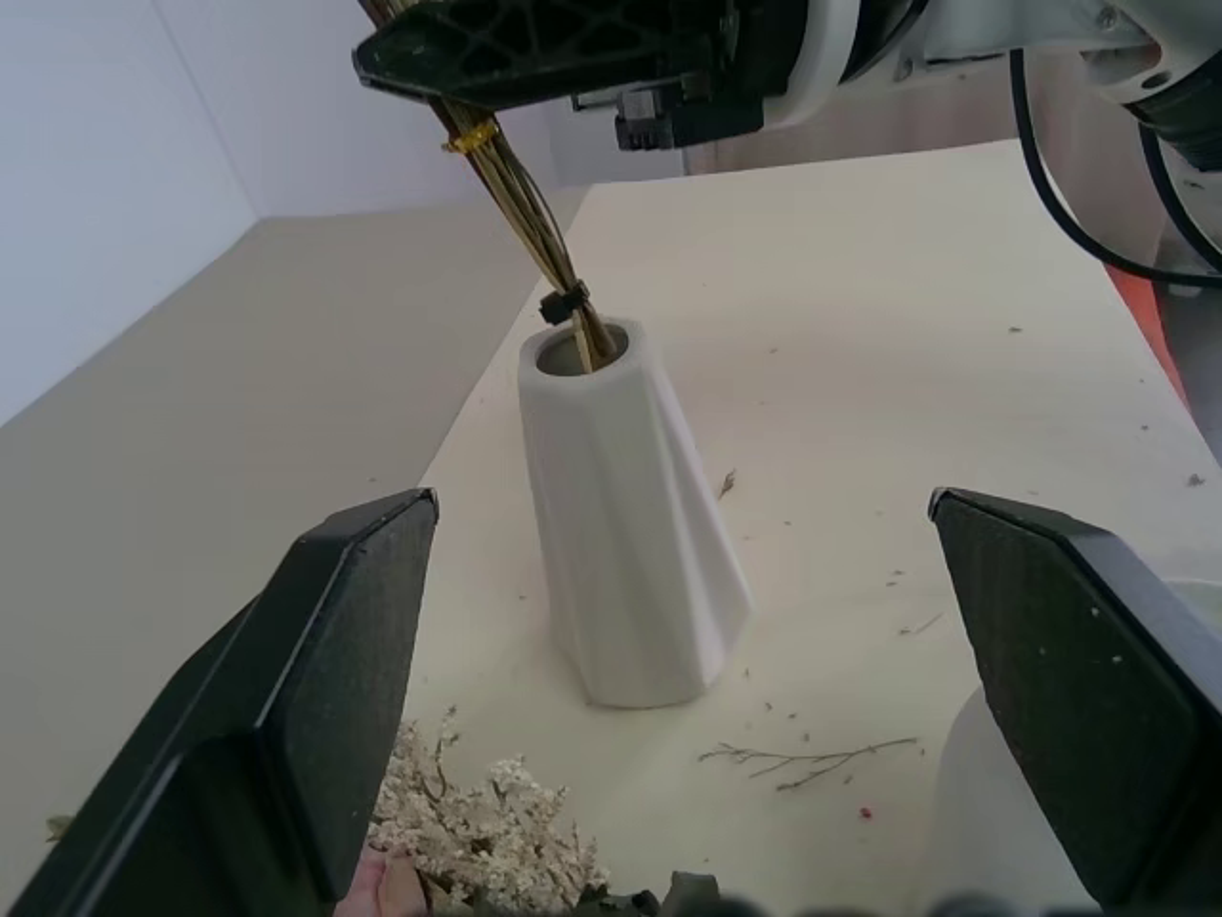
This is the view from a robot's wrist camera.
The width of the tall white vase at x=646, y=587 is 6.2 cm.
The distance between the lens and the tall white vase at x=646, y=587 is 25.9 cm.
